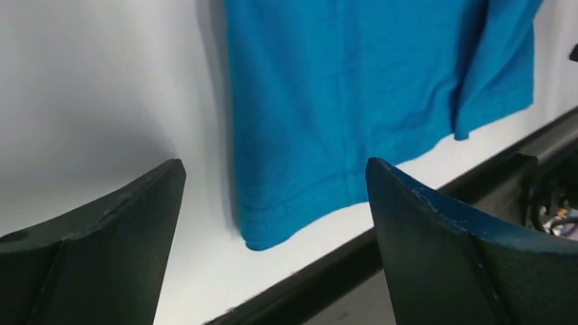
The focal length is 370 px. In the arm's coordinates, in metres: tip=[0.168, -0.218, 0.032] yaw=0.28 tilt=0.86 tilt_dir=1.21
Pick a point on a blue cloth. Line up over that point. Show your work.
Blue cloth: at (382, 9)
Spot straight below the gripper: (250, 152)
Offset right in the picture ≈ 0.086 m
Offset up in the picture ≈ 0.064 m
Picture right, in the arm's axes = (cos(yaw), sin(yaw)) = (cos(0.28), sin(0.28)) = (0.961, 0.276)
Picture up, in the arm's axes = (-sin(yaw), cos(yaw)) = (-0.276, 0.961)
Move = offset right · picture right + offset up · picture up = 0.086 · (0.961, 0.276) + 0.064 · (-0.276, 0.961) = (0.065, 0.085) m
Target = tip + move = (0.168, -0.218) + (0.065, 0.085) = (0.233, -0.133) m
Distance to move = √(0.065² + 0.085²) = 0.107 m
Already lined up (within 0.02 m)? 0.107 ≥ 0.02, so no
